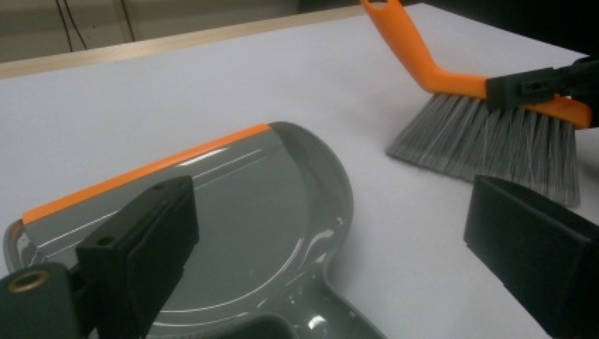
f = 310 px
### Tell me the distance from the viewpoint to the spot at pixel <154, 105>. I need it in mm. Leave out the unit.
284

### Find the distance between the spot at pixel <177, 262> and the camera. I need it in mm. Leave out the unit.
76

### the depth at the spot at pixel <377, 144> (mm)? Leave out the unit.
266

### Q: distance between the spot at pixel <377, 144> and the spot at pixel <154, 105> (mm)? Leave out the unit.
207

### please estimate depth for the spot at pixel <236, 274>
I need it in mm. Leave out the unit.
167

